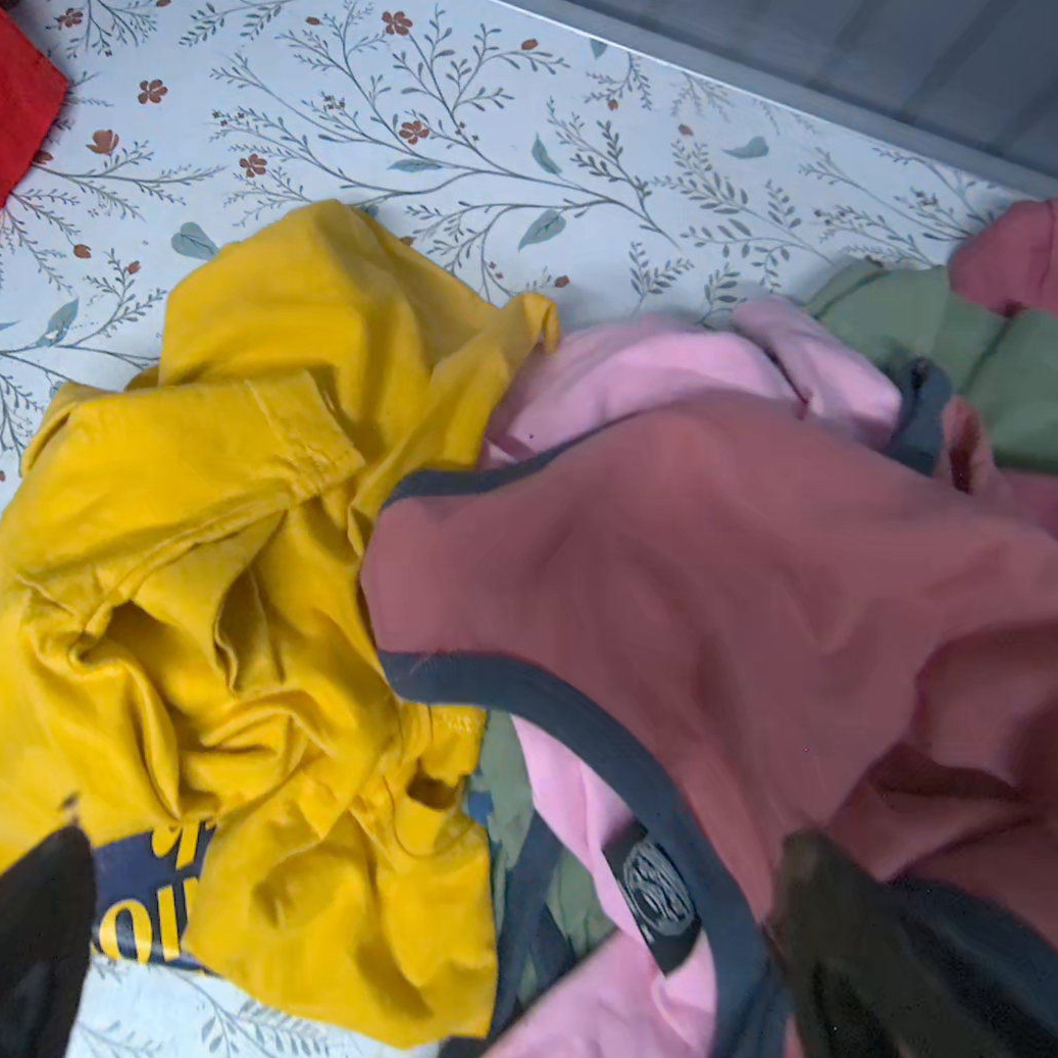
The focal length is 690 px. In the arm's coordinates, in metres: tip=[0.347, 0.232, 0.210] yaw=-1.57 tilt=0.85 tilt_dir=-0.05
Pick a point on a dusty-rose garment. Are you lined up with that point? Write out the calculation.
Dusty-rose garment: at (873, 666)
Spot straight below the gripper: (409, 809)
Offset right in the picture ≈ 0.146 m
Offset up in the picture ≈ 0.038 m
Picture right, in the arm's axes = (cos(yaw), sin(yaw)) = (cos(-1.57), sin(-1.57)) = (0.001, -1.000)
Picture up, in the arm's axes = (-sin(yaw), cos(yaw)) = (1.000, 0.001)
Move = offset right × picture right + offset up × picture up = 0.146 × (0.001, -1.000) + 0.038 × (1.000, 0.001) = (0.038, -0.146) m
Target = tip + move = (0.347, 0.232) + (0.038, -0.146) = (0.385, 0.086) m
Length of the move = √(0.038² + (-0.146)²) = 0.151 m
Lined up (within 0.02 m)? 0.151 ≥ 0.02, so no
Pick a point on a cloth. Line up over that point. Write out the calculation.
Cloth: at (180, 688)
Spot straight below the gripper: (409, 809)
Offset right in the picture ≈ -0.074 m
Offset up in the picture ≈ 0.034 m
Picture right, in the arm's axes = (cos(yaw), sin(yaw)) = (cos(-1.57), sin(-1.57)) = (0.001, -1.000)
Picture up, in the arm's axes = (-sin(yaw), cos(yaw)) = (1.000, 0.001)
Move = offset right × picture right + offset up × picture up = -0.074 × (0.001, -1.000) + 0.034 × (1.000, 0.001) = (0.034, 0.074) m
Target = tip + move = (0.347, 0.232) + (0.034, 0.074) = (0.381, 0.306) m
Length of the move = √(0.034² + 0.074²) = 0.081 m
Already lined up (within 0.02 m)? 0.081 ≥ 0.02, so no
